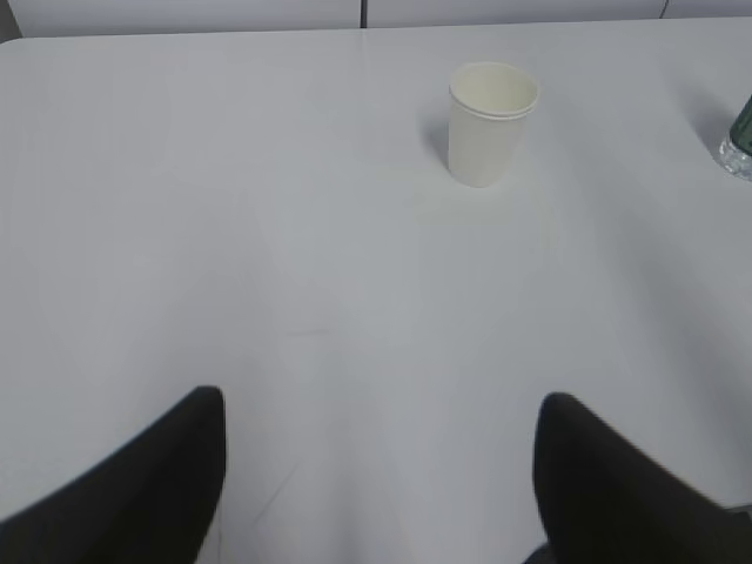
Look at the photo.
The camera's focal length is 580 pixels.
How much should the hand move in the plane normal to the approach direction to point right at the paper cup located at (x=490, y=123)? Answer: right 0.08m, then up 0.01m
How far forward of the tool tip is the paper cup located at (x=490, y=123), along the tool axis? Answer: around 0.35m
